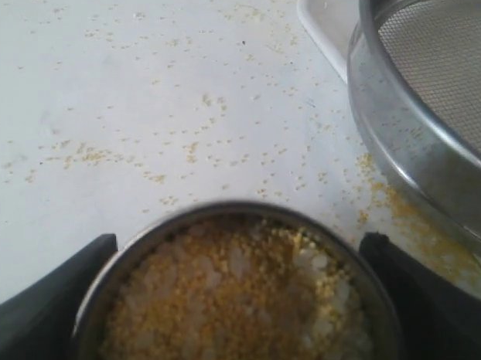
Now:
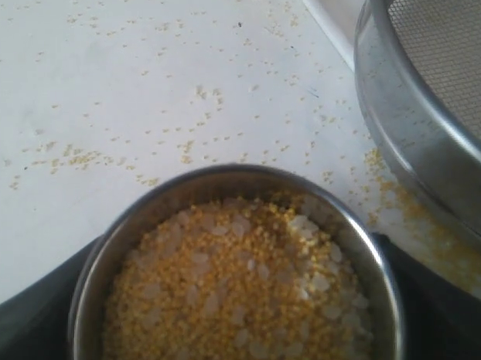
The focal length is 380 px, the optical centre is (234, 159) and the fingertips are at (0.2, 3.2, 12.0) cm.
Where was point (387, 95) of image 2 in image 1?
[378, 105]
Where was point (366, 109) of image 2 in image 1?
[359, 118]
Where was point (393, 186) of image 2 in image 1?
[383, 187]
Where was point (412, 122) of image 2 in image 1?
[403, 129]
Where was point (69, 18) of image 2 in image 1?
[87, 32]
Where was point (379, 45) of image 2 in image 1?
[369, 61]
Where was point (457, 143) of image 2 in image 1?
[447, 144]
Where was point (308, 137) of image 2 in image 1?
[304, 141]
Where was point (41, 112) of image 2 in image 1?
[57, 113]
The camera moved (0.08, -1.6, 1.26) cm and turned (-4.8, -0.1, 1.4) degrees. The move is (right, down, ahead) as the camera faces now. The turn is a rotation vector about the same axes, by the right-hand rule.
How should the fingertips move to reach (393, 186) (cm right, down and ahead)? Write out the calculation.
Match in image 1: (383, 187)
Lens distortion: small
With the camera's turn undone = (383, 187) rotated by (4.8, 0.1, -1.4) degrees = (384, 151)
Disparity in y = 151 − 186 = -35 px
Pixels from centre = 151 − 159 = -8 px
Depth = (focal length × move down − pixels from centre × move ahead) / disparity = (380 × (-1.6) − (-8) × 1.26) / (-35) = (-608 − (-10.08)) / (-35) = -597.92 / (-35) = 17.1 cm
Right of the camera = (x − centre x) × depth / focal length = (393 − 234) × 17.1 / 380 = 7.2 cm
Down from the camera = (y − centre y) × depth / focal length = (186 − 159) × 17.1 / 380 = 1.2 cm
Offset = (right, down, depth) − fingertips = (7.2, 1.2, 17.1) − (0.2, 3.2, 12.0) = (7.0, -2.0, 5.1) cm
Between the fingers? no
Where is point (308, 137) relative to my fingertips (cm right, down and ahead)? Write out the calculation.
Match in image 1: (304, 141)
Lens distortion: small
With the camera's turn undone = (304, 141) rotated by (4.8, 0.1, -1.4) degrees = (304, 107)
Disparity in y = 107 − 137 = -30 px
Pixels from centre = 107 − 159 = -52 px
Depth = (focal length × move down − pixels from centre × move ahead) / disparity = (380 × (-1.6) − (-52) × 1.26) / (-30) = (-608 − (-65.52)) / (-30) = -542.48 / (-30) = 18.1 cm
Right of the camera = (x − centre x) × depth / focal length = (308 − 234) × 18.1 / 380 = 3.5 cm
Down from the camera = (y − centre y) × depth / focal length = (137 − 159) × 18.1 / 380 = -1.0 cm
Offset = (right, down, depth) − fingertips = (3.5, -1.0, 18.1) − (0.2, 3.2, 12.0) = (3.3, -4.2, 6.1) cm
Between the fingers? no
